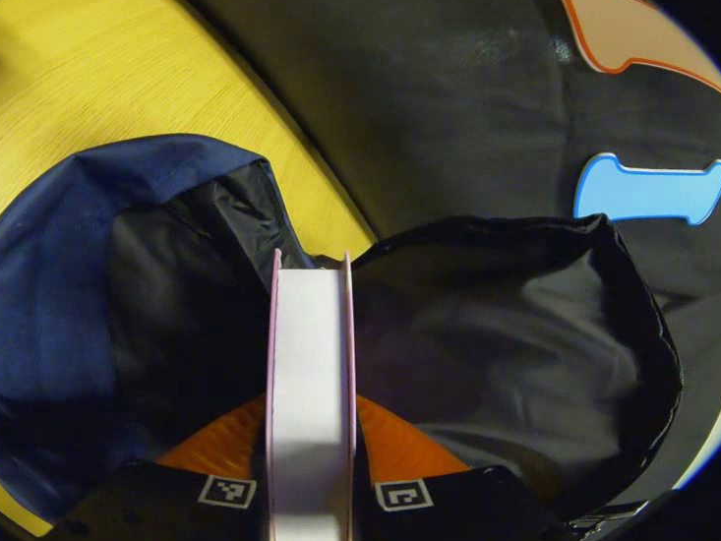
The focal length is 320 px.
distance from the book at <310, 381> to the point at <395, 441> in centimeters? Just the number.
4
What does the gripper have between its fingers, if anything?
A thick book
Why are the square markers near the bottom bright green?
They aren't; they're black and white.
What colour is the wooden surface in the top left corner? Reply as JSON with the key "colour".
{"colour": "yellow"}
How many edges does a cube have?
Twelve edges
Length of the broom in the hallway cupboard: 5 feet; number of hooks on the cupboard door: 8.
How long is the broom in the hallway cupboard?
The broom in the hallway cupboard is 5 feet long.
What's the z-distance of the book at <310, 381> from the camera in centimeters? Just the number.
10
